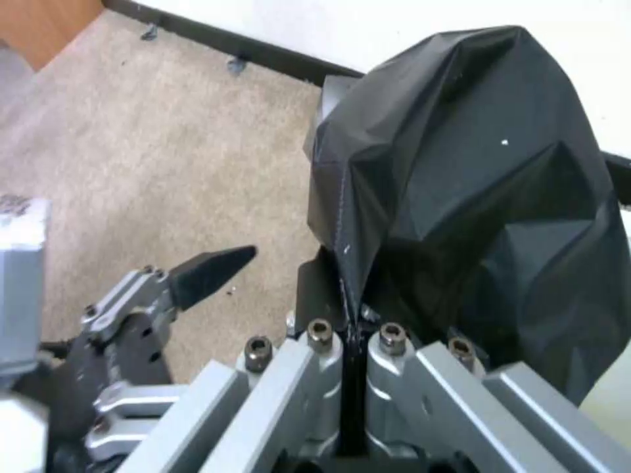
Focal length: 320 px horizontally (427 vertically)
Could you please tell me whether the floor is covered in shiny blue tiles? No, it's beige carpet.
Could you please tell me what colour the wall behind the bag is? The wall is white.
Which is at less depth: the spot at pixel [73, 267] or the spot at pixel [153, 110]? The spot at pixel [73, 267] is nearer the lens.
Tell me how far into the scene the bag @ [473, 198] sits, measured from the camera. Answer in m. Somewhere near 0.120 m.
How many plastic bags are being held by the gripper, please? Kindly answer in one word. One
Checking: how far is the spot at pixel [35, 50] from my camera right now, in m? 1.214 m or so.
